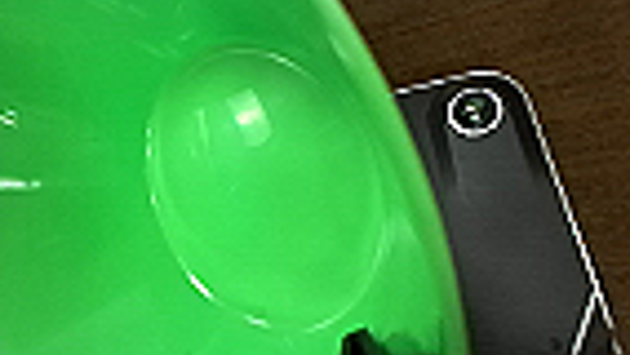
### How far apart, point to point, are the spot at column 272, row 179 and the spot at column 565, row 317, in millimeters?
The 3D distance between the spot at column 272, row 179 and the spot at column 565, row 317 comes to 340 millimeters.

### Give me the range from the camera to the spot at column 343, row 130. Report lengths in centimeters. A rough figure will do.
The spot at column 343, row 130 is at a depth of 14 centimeters.

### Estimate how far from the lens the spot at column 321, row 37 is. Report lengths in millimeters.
The camera is separated from the spot at column 321, row 37 by 107 millimeters.

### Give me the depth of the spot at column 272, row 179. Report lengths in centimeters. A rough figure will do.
The distance from the camera to the spot at column 272, row 179 is 16 centimeters.

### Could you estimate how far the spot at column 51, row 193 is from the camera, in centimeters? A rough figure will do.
The spot at column 51, row 193 is at a depth of 17 centimeters.

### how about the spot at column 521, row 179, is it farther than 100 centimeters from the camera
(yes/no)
No.

